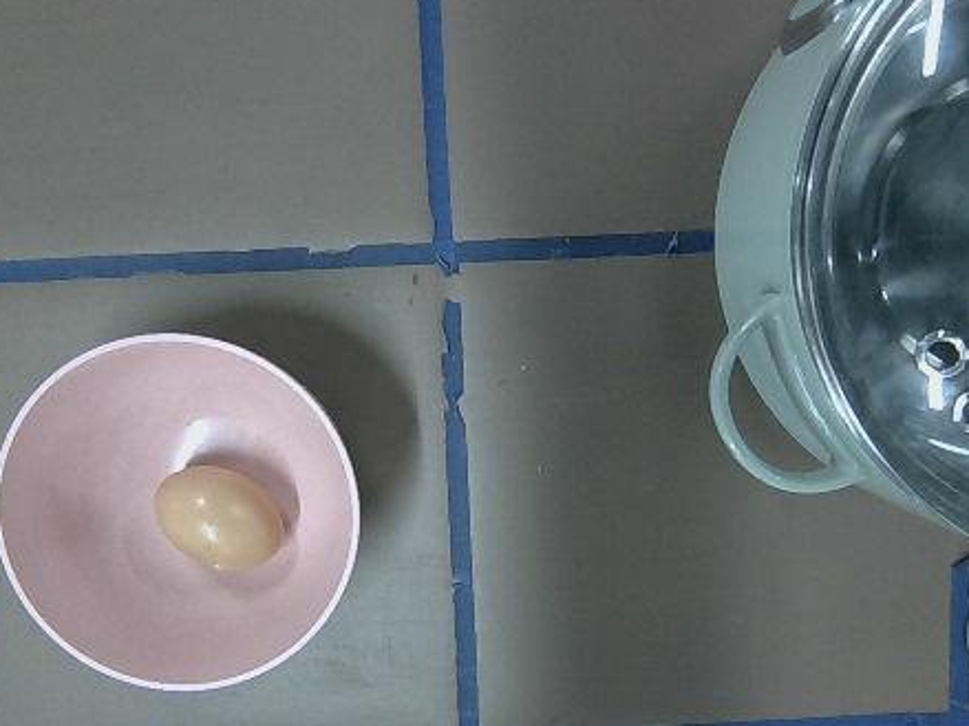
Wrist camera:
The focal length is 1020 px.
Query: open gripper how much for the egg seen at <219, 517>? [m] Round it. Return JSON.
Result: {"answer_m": 0.06}
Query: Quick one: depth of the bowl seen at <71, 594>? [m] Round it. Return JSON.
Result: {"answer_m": 0.44}
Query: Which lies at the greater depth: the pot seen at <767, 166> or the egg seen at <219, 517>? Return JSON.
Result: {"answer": "egg"}
